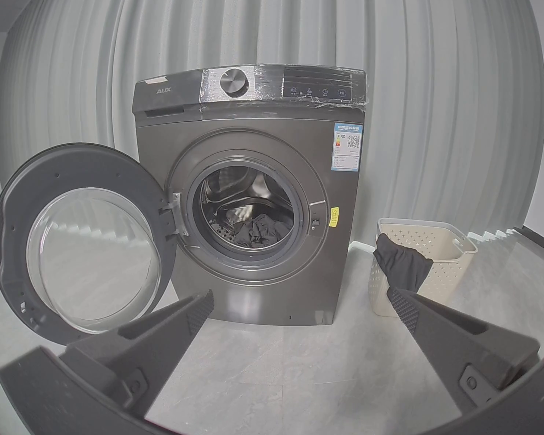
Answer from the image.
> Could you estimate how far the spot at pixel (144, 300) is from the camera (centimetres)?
43.5 cm
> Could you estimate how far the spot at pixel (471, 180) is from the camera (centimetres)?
86.6 cm
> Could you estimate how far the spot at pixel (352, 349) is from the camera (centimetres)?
57.9 cm
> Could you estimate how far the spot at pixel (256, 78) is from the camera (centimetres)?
35.5 cm
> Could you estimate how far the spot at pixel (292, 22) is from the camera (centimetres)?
64.3 cm
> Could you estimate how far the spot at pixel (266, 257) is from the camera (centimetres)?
56.8 cm
